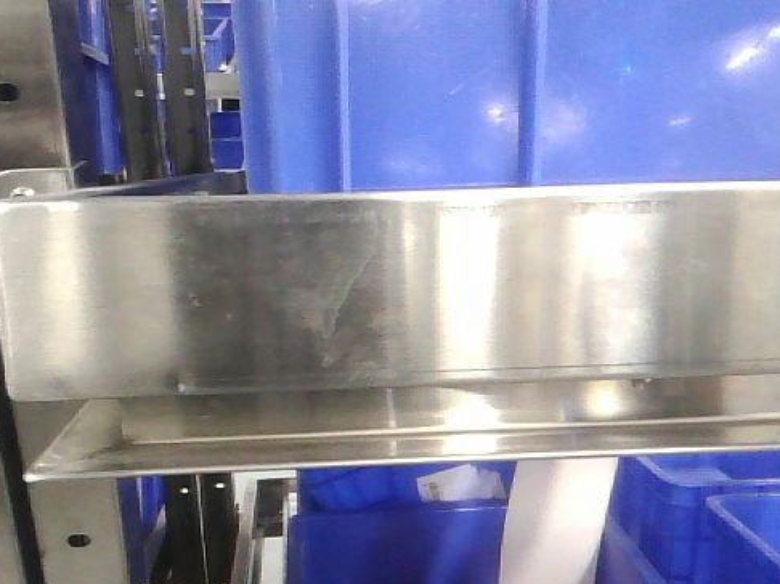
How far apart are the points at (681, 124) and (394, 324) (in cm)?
12.5
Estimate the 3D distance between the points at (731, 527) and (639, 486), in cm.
22.0
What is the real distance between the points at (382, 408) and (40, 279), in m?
0.136
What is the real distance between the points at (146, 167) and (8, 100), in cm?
70.6
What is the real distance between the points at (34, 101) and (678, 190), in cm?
28.4
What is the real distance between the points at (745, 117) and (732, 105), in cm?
0.7
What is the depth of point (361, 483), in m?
0.939
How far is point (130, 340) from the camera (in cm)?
27.5
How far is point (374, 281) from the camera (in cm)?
27.5
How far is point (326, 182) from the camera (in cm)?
27.9
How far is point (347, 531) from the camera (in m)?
0.903
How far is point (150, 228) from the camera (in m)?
0.267
